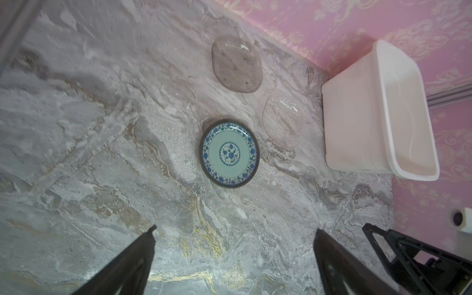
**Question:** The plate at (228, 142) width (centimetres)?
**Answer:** 14.7 cm

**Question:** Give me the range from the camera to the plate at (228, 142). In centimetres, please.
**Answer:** 39.8 cm

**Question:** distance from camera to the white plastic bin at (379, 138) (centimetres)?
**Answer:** 38.3 cm

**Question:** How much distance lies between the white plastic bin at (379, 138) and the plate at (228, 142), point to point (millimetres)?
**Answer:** 350 mm

